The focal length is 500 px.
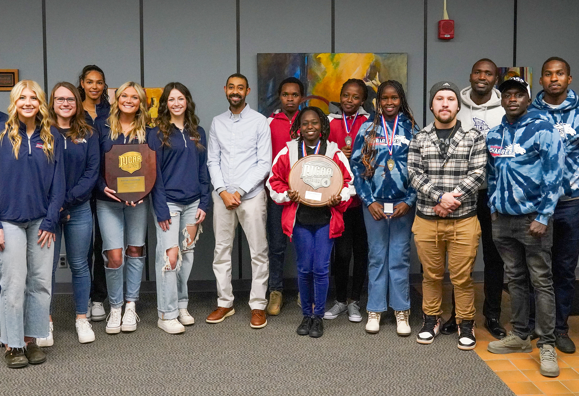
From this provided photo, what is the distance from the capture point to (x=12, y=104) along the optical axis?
9.07 ft

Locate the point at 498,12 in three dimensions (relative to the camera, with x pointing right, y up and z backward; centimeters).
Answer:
(184, 164, -445)

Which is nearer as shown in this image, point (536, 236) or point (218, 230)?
point (536, 236)

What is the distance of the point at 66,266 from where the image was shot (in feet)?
14.5

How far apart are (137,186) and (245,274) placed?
164 cm

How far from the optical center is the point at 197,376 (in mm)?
2736

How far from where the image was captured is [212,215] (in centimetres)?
446

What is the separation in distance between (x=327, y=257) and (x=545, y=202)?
4.29 ft

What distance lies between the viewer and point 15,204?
268 centimetres

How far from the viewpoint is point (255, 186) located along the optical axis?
11.5 feet

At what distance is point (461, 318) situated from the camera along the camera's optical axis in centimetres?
317

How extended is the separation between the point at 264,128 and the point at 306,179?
611 mm

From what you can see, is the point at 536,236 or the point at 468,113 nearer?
the point at 536,236

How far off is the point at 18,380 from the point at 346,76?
327cm

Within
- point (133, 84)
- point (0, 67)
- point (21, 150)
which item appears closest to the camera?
point (21, 150)

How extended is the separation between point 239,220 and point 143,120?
3.12 feet

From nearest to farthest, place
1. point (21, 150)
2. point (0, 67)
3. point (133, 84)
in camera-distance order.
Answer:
point (21, 150), point (133, 84), point (0, 67)

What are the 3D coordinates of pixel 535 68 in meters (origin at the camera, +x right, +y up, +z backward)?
(2.19, 1.15, -4.49)

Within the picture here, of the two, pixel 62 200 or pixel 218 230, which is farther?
pixel 218 230

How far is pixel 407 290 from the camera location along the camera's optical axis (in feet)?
11.1

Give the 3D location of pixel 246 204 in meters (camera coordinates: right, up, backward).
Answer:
(-0.30, -0.05, -3.50)

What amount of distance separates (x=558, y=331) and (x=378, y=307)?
3.60 ft

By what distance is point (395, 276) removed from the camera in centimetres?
333
